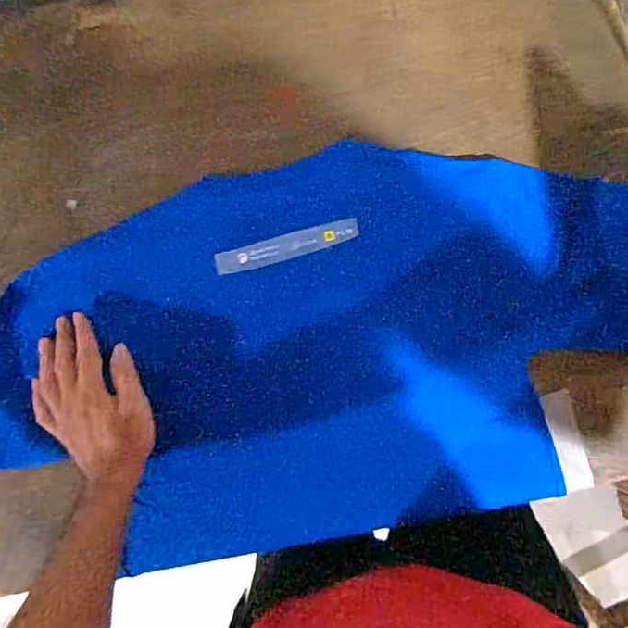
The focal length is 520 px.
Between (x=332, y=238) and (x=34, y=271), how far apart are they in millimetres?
312

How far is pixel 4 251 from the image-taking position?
56.3 cm

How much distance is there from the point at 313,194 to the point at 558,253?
0.859ft

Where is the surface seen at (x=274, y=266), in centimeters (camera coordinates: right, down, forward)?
(-4.2, -5.4, 57.4)

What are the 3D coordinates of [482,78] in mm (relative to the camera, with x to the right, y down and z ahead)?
(177, -248, 518)

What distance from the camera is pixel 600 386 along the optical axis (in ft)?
1.671

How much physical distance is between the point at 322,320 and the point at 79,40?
0.414 meters

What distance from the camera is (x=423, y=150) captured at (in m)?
0.534

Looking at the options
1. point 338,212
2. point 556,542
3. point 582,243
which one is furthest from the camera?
point 556,542

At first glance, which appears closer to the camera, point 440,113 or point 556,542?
point 440,113

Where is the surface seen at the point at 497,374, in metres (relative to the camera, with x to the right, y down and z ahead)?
(0.189, 0.061, 0.531)

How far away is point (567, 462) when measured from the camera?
515 mm

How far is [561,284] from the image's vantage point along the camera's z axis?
51.0cm

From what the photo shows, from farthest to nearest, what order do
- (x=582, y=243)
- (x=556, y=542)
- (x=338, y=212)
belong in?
(x=556, y=542) > (x=338, y=212) > (x=582, y=243)

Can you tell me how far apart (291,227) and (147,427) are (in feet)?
0.806

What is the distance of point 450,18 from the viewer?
20.90 inches

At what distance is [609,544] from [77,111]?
145.1cm

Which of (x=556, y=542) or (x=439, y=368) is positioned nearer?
(x=439, y=368)

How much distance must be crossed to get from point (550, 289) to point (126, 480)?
0.438 metres

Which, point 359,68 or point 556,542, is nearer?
point 359,68

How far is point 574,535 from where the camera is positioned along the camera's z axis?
3.983 ft

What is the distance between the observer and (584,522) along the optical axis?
3.974ft

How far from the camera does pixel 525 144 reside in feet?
1.693
